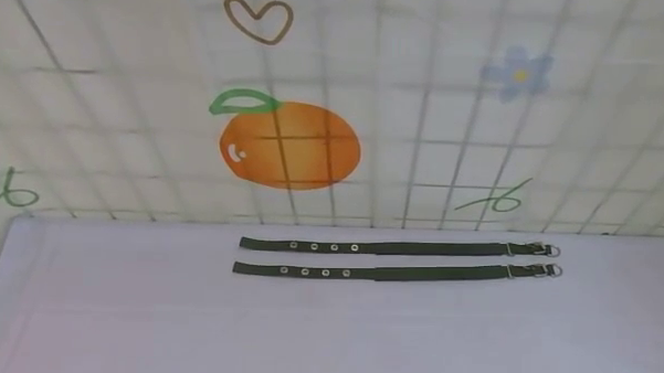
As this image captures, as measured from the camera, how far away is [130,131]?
0.646 metres

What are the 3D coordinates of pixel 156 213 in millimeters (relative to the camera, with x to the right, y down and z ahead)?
(-239, 44, 786)

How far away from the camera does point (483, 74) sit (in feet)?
1.742

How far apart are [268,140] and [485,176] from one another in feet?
0.852

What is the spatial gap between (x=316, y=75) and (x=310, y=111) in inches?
1.99

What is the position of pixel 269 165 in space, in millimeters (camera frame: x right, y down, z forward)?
(-72, -26, 676)

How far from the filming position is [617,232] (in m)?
0.735

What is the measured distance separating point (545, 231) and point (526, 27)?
0.370m

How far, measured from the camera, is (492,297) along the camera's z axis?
0.676 meters

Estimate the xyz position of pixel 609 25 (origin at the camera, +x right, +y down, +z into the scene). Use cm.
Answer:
(23.8, -15.3, 47.3)

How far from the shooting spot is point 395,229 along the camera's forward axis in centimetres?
77.0

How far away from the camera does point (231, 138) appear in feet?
2.065

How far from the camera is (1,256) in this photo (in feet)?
2.564

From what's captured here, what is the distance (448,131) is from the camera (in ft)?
1.965

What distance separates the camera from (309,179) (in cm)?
69.5

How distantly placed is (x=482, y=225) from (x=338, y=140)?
267 millimetres
